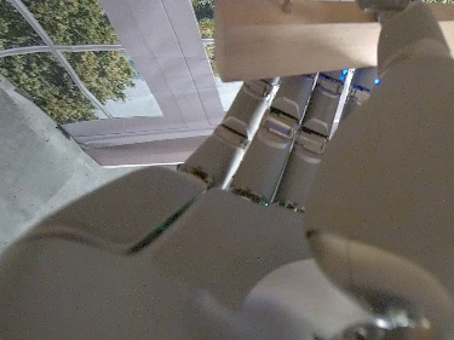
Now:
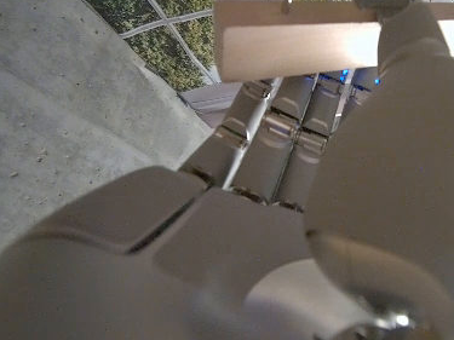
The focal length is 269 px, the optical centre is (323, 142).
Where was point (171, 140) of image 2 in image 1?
[40, 179]
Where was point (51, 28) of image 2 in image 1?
out of view
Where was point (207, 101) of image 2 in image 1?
[97, 135]
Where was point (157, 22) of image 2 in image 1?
[40, 47]
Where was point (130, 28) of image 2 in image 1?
out of view
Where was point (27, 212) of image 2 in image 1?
out of view
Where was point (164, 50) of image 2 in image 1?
[45, 77]
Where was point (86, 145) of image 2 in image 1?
out of view
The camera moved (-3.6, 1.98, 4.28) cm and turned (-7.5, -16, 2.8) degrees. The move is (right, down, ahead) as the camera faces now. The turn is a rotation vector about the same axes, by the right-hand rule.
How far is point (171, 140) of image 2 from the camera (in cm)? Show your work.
In image 1: (40, 179)
Lens distortion: small
Without the rotation = (40, 179) rotated by (7.5, 16, -2.8) degrees = (168, 149)
Shift in y = 149 - 140 = 9 px, too small to triangulate
Depth ~ 83.9 cm
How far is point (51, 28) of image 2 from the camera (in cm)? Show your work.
In image 1: out of view, so can't triangulate
Depth ~ 54.2 cm
